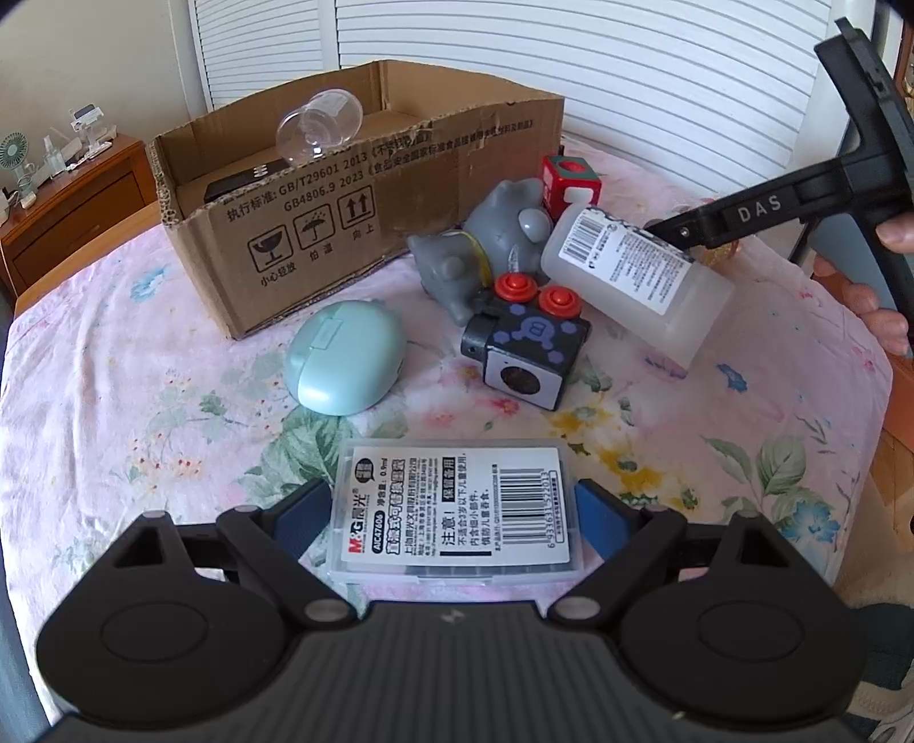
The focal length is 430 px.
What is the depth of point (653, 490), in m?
0.16
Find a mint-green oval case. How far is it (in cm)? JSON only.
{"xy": [346, 358], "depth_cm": 17.0}
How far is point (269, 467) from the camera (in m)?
0.16
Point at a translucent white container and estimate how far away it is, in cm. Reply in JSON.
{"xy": [634, 275], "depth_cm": 16.2}
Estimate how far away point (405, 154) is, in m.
0.19
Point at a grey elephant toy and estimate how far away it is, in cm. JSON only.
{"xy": [486, 246], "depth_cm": 19.0}
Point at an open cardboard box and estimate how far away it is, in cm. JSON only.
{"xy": [320, 229], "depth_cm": 19.2}
